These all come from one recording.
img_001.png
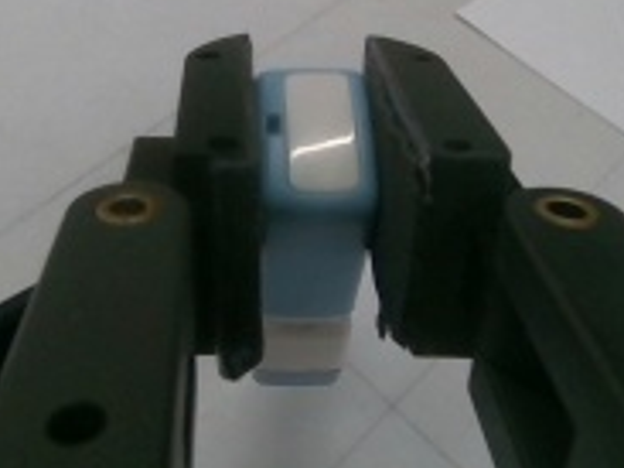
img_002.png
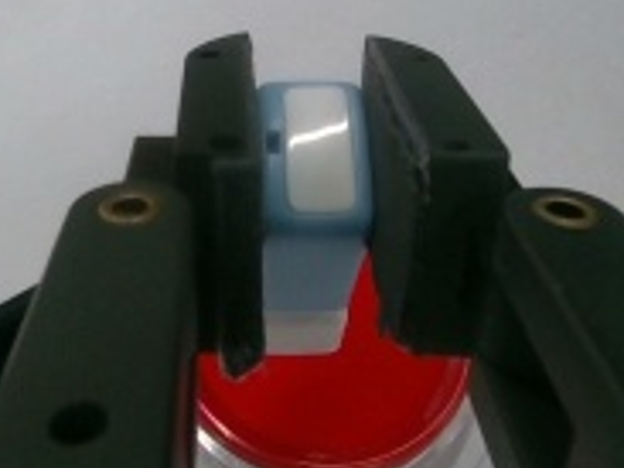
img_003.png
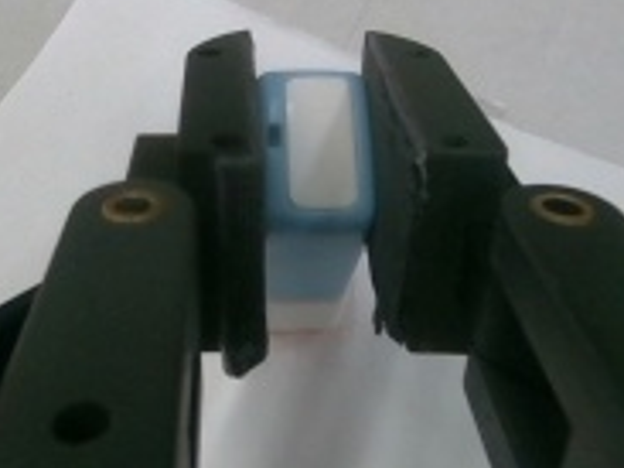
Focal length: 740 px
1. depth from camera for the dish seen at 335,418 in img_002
About 17.1 cm
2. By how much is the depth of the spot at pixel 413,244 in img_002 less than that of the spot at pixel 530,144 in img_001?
11.0 cm
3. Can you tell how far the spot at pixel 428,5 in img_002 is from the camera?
About 26.9 cm
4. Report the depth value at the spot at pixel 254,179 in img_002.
About 8.4 cm
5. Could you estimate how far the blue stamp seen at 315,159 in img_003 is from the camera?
About 10.2 cm
